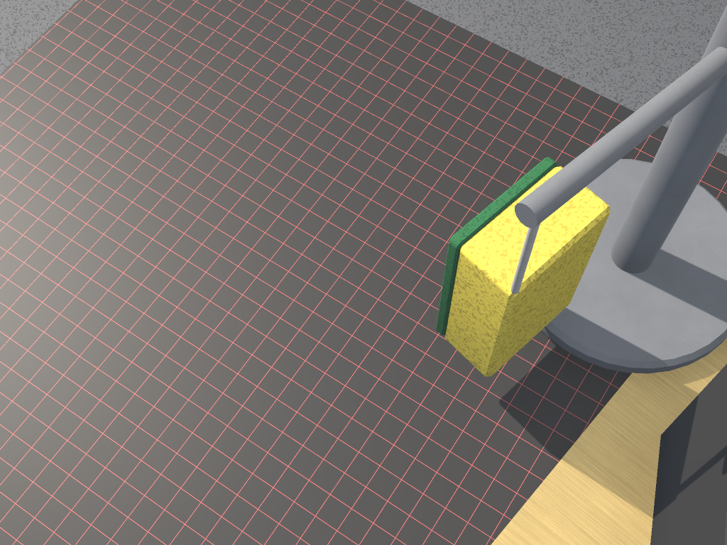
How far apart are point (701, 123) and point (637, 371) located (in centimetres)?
16.4

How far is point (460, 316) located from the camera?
45.1 cm

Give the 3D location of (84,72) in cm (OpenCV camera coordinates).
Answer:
(-19.0, -13.6, 62.9)

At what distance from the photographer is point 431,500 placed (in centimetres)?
49.4

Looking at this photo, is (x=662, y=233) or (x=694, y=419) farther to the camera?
(x=662, y=233)

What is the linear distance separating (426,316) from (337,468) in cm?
10.3

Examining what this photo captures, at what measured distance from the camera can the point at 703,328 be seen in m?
0.520

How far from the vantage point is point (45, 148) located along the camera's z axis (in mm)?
601

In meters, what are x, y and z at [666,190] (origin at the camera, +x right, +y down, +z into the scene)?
(0.150, -0.041, 0.458)

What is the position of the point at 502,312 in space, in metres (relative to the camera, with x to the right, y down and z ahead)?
(0.061, 0.018, 0.409)

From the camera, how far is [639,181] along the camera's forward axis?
564mm

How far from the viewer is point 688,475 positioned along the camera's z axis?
43.6 centimetres

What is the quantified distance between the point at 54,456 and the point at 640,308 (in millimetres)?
337

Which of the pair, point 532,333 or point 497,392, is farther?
point 497,392

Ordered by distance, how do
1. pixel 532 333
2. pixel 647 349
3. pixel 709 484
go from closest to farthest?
pixel 709 484, pixel 532 333, pixel 647 349

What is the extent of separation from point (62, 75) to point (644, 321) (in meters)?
0.411

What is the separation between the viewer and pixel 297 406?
51.9cm

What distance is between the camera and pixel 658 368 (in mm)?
514

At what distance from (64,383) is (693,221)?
37.9cm

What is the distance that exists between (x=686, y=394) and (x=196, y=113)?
1.153 feet

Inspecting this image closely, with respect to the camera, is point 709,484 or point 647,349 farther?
point 647,349

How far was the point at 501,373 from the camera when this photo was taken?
52.6cm

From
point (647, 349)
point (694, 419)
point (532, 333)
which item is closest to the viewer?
point (694, 419)
